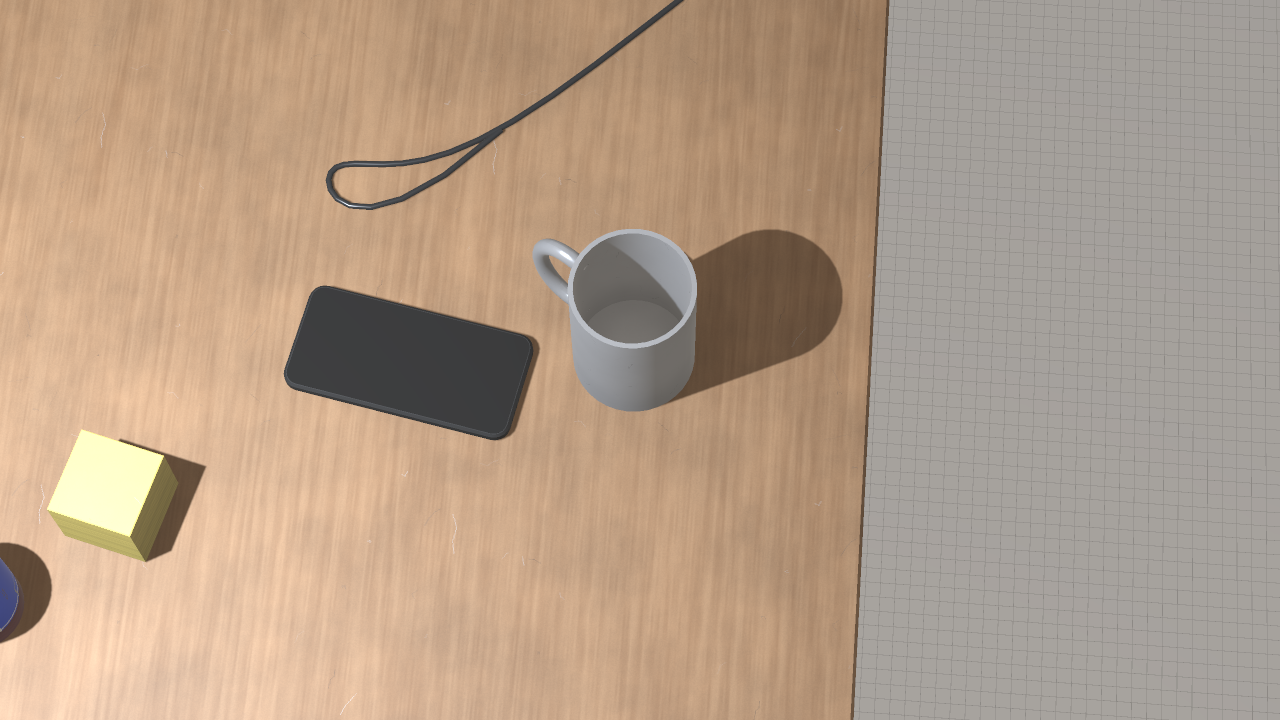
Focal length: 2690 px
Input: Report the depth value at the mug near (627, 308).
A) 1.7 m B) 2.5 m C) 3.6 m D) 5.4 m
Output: A
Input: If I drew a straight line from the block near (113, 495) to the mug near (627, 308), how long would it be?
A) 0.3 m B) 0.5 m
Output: A
